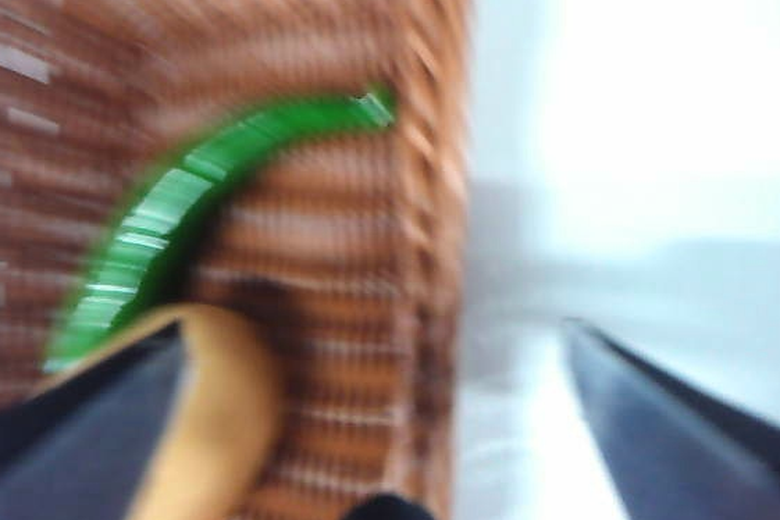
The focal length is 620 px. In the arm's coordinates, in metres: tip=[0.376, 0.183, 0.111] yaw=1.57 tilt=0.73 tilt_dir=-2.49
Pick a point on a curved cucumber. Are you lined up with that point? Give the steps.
Curved cucumber: pixel (187, 216)
Where the gripper would land if lowered straight down: (513, 354)
Offset right in the image ≈ -0.106 m
Offset up in the image ≈ 0.046 m
Image right, in the arm's axes = (cos(yaw), sin(yaw)) = (cos(1.57), sin(1.57)) = (0.001, 1.000)
Image up, in the arm's axes = (-sin(yaw), cos(yaw)) = (-1.000, 0.001)
Move = offset right × image right + offset up × image up = -0.106 × (0.001, 1.000) + 0.046 × (-1.000, 0.001) = (-0.046, -0.106) m
New position = tip + move = (0.376, 0.183) + (-0.046, -0.106) = (0.330, 0.077) m
Distance to move = √((-0.046)² + (-0.106)²) = 0.116 m
Lined up (within 0.02 m)? 0.116 ≥ 0.02, so no
